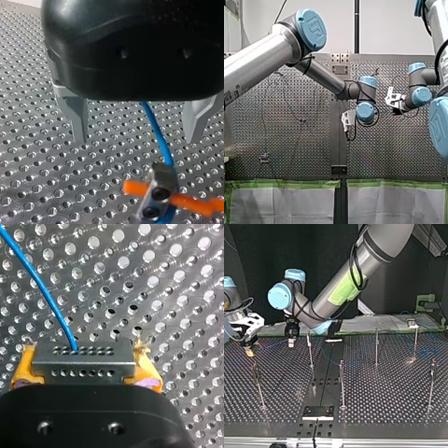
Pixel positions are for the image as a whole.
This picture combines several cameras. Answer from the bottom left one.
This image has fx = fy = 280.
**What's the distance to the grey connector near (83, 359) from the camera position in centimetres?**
11.7cm

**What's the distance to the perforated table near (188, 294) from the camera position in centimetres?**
23.6cm

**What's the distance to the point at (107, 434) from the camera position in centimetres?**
7.2cm

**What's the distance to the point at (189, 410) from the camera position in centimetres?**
28.8cm

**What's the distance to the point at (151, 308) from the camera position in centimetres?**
24.5cm

